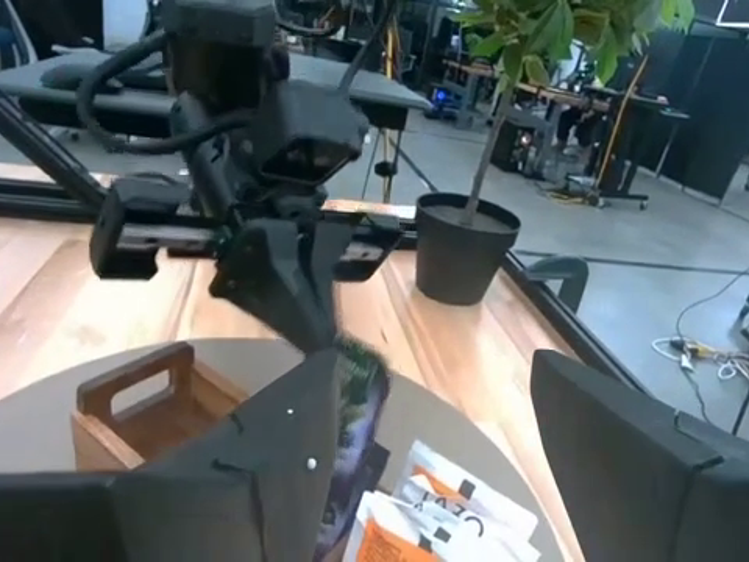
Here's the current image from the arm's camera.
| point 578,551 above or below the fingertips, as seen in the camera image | below |
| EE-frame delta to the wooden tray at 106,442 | 6.2 inches to the left, then 4.3 inches down, then 4.6 inches forward |
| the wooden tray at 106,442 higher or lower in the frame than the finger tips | lower |
